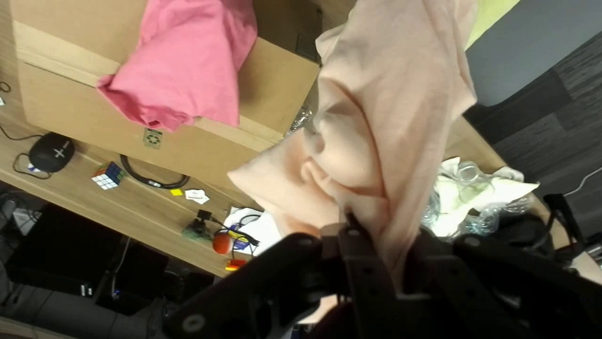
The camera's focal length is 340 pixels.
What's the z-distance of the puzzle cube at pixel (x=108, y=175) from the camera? Approximately 107.4 cm
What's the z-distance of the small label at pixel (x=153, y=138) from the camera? Approximately 67.7 cm
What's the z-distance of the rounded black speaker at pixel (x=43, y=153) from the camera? Approximately 97.2 cm
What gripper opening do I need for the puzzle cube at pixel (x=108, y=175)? Approximately 8.6 cm
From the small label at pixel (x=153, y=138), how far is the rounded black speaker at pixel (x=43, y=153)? Approximately 52.6 cm
